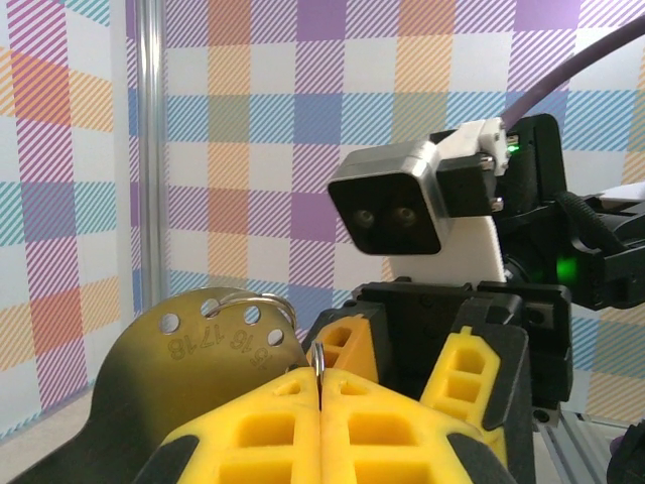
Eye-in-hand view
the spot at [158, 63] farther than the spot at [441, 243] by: 0.603 meters
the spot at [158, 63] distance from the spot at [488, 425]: 0.842 meters
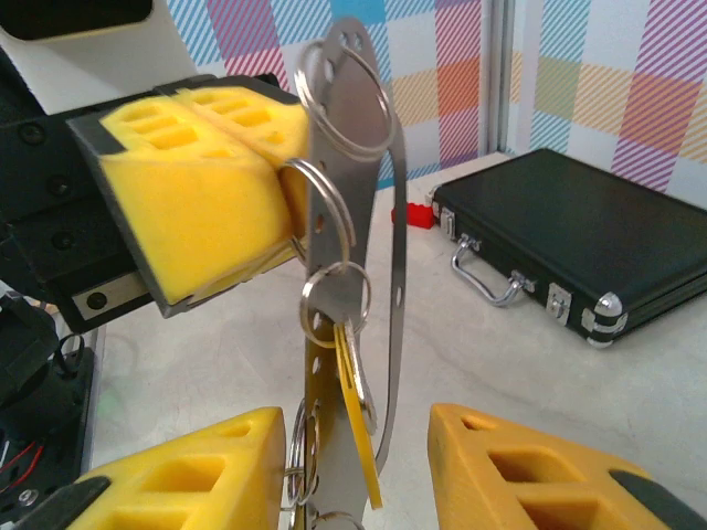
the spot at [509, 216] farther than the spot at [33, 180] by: 0.395 meters
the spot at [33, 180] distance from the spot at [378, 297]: 0.440 meters
